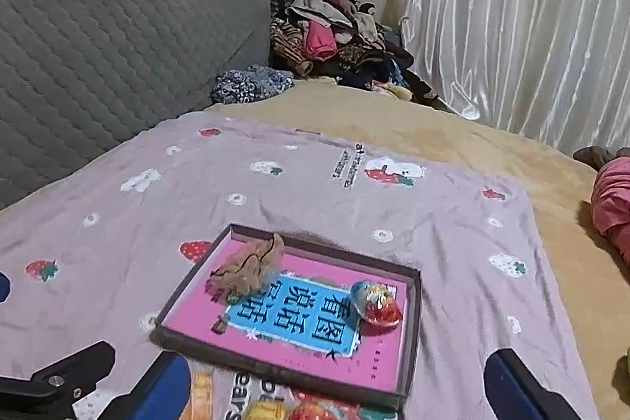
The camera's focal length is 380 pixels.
[request] Were the orange snack packet at column 199, row 406 exchanged with an item placed at the very middle of the picture, in which direction, right or left, would the item be carried?
[reply] left
[request] Is it untrue that the shiny wrapped egg toy at column 375, row 302 is not right of the beige scrunchie at column 250, row 269?
[reply] yes
[request] Slicing the image top to bottom at a point between the shiny wrapped egg toy at column 375, row 302 and the beige scrunchie at column 250, row 269, would the beige scrunchie at column 250, row 269 be in the left or right half?
[reply] left
[request] In standard image coordinates, is the x value of the orange snack packet at column 199, row 406 less than half the image width?
[reply] yes
[request] Sweeping your gaze up the frame from its lower edge, which would you notice first, the beige scrunchie at column 250, row 269 or the orange snack packet at column 199, row 406?
[reply] the orange snack packet
